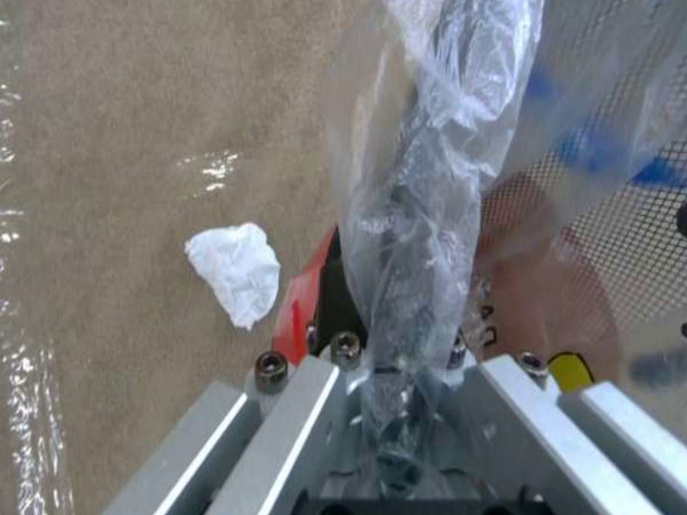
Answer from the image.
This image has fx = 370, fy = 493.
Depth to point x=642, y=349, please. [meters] 0.194 m
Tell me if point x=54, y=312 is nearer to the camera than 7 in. no
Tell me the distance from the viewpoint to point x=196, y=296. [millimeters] 447 mm
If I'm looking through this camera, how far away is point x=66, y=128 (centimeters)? 43.8 cm
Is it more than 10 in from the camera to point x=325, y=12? yes
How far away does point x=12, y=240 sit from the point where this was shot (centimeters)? 39.5 cm
